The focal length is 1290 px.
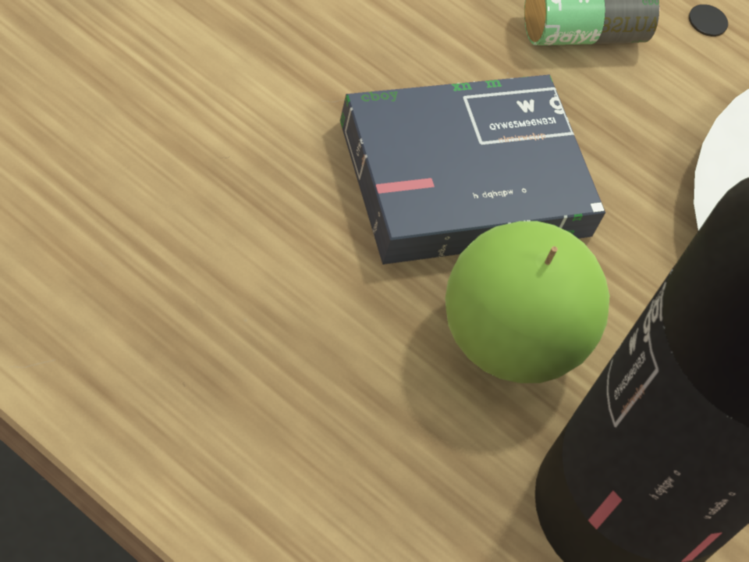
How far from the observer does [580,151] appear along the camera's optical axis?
1.981 ft

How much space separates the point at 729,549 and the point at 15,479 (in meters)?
1.099

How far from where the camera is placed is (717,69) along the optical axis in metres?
0.677

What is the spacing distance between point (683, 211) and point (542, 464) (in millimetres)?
163

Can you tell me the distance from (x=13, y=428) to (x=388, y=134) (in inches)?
8.30

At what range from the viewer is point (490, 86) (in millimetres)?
616

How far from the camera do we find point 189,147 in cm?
59.5

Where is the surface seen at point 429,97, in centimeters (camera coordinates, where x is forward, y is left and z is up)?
(60.6, -2.6, 8.6)

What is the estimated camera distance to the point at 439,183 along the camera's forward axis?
1.905 feet

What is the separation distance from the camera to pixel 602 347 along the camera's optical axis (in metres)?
0.575

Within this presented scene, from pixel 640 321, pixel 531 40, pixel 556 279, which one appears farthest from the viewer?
pixel 531 40

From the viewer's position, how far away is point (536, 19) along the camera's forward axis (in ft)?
2.141

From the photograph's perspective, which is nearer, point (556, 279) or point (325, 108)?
point (556, 279)

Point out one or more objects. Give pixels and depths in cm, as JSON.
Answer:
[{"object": "box", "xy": [466, 164], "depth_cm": 58.9}]

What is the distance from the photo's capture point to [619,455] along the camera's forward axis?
447 millimetres

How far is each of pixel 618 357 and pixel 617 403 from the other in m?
0.017

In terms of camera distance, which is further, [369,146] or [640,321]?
[369,146]

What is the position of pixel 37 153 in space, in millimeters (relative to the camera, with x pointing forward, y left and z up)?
(579, 152, 57)
